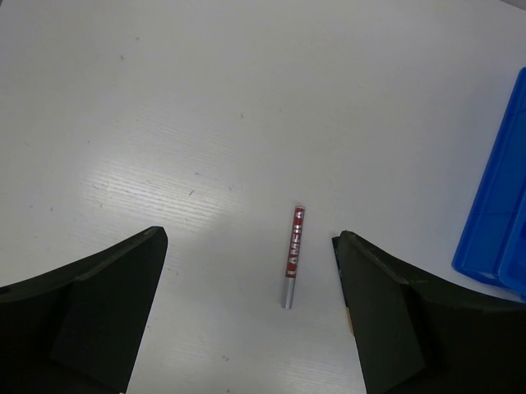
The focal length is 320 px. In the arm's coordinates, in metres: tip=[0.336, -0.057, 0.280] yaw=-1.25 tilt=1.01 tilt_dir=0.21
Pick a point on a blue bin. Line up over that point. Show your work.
Blue bin: at (490, 254)
Where the gripper would land: (223, 236)
Error right in the picture ≈ 0.329 m
Error up in the picture ≈ -0.021 m
Picture right, in the arm's axes = (cos(yaw), sin(yaw)) = (cos(-1.25), sin(-1.25)) = (0.315, -0.949)
Picture up, in the arm's axes = (-sin(yaw), cos(yaw)) = (0.949, 0.315)
Move = error right × picture right + error up × picture up = 0.329 × (0.315, -0.949) + (-0.021) × (0.949, 0.315) = (0.084, -0.319) m
Goal = tip + move = (0.336, -0.057) + (0.084, -0.319) = (0.420, -0.376) m
Distance to move = √(0.084² + (-0.319)²) = 0.330 m
Lined up already (within 0.02 m)? 0.330 ≥ 0.02, so no
